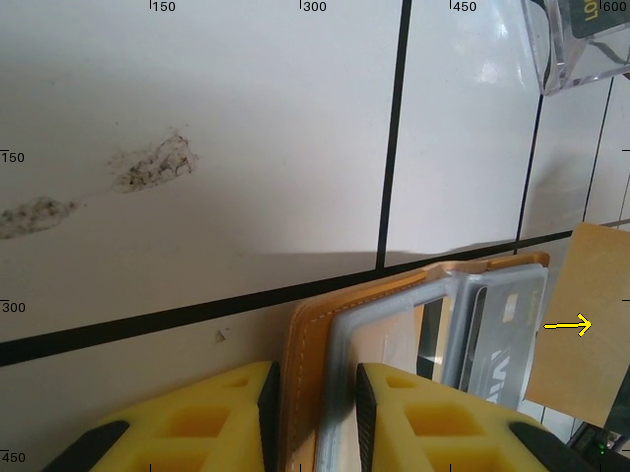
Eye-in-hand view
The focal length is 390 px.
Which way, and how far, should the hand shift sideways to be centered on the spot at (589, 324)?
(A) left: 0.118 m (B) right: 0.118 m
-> B
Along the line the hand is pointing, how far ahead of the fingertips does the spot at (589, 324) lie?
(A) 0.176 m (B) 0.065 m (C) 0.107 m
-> B
